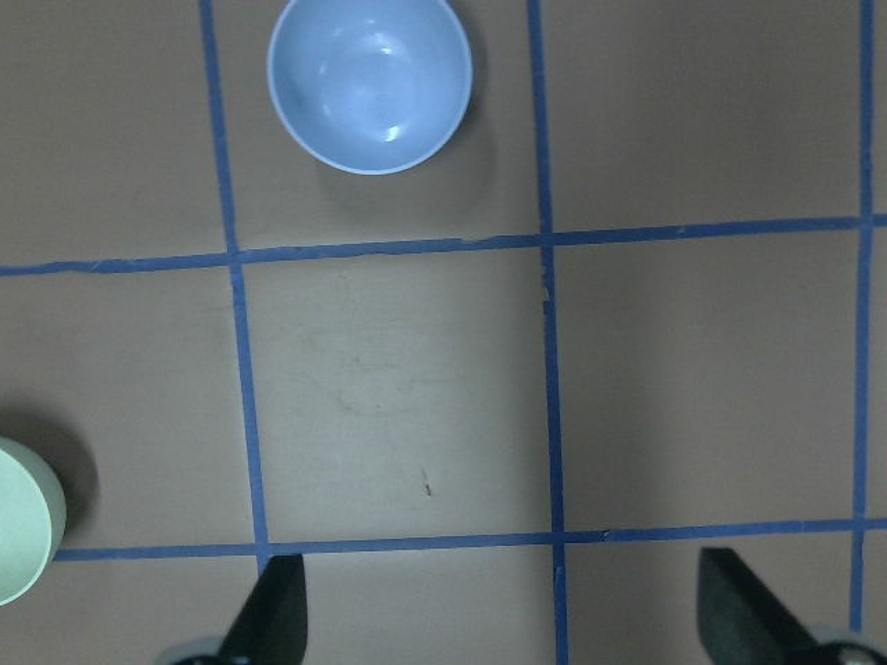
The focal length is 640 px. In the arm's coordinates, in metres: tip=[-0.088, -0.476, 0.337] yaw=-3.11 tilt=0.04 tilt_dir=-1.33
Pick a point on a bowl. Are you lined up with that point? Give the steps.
Bowl: pixel (367, 75)
Going straight down, the gripper lands at: (470, 374)
Error right in the image ≈ -0.070 m
Error up in the image ≈ 0.225 m
Image right, in the arm's axes = (cos(yaw), sin(yaw)) = (cos(-3.11), sin(-3.11)) = (-1.000, -0.032)
Image up, in the arm's axes = (-sin(yaw), cos(yaw)) = (0.032, -1.000)
Move = error right × image right + error up × image up = -0.070 × (-1.000, -0.032) + 0.225 × (0.032, -1.000) = (0.077, -0.223) m
Target = tip + move = (-0.088, -0.476) + (0.077, -0.223) = (-0.011, -0.699) m
Distance to move = √(0.077² + (-0.223)²) = 0.236 m
Lined up (within 0.02 m)? 0.236 ≥ 0.02, so no
